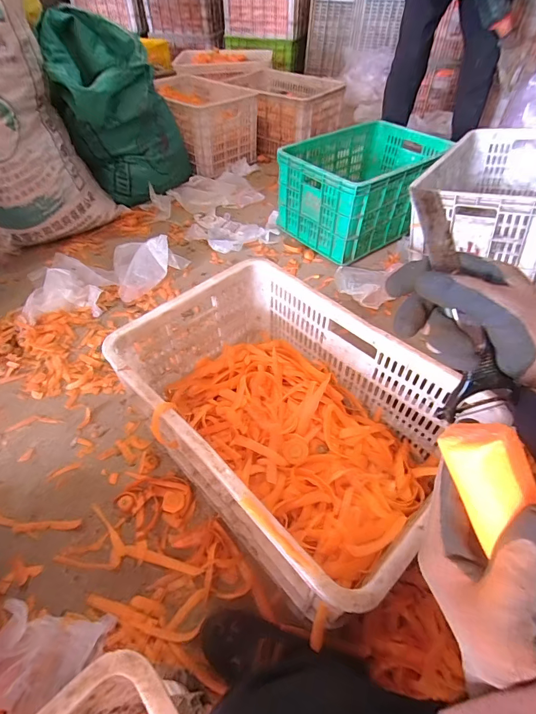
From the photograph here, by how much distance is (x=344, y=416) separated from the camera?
2.230 ft

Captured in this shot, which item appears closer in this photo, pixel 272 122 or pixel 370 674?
pixel 370 674

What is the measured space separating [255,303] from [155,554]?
1.675 feet

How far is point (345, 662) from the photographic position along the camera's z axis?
539 millimetres

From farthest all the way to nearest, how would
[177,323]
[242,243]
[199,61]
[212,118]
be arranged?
[199,61]
[212,118]
[242,243]
[177,323]

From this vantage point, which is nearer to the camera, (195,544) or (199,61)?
(195,544)

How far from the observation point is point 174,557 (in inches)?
24.82

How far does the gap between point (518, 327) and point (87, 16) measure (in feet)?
5.250

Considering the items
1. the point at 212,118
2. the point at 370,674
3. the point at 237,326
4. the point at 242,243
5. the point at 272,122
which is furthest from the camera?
the point at 272,122

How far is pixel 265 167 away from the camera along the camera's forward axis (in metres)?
1.665

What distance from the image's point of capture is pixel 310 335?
2.425ft

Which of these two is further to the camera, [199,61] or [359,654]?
[199,61]

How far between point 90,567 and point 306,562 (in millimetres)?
440

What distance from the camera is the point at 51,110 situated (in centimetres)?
113.4

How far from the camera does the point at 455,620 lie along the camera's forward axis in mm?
233

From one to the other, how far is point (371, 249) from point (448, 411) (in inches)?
38.96

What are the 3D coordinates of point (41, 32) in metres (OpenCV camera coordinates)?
(-0.710, -1.019, 1.129)

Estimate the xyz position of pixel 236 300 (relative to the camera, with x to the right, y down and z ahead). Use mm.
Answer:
(-66, -119, 767)

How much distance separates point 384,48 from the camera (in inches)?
86.97

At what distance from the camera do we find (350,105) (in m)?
2.123

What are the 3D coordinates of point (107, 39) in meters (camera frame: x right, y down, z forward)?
(-0.539, -1.069, 1.216)

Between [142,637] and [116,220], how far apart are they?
126.6 centimetres

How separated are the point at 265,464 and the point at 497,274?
18.67 inches
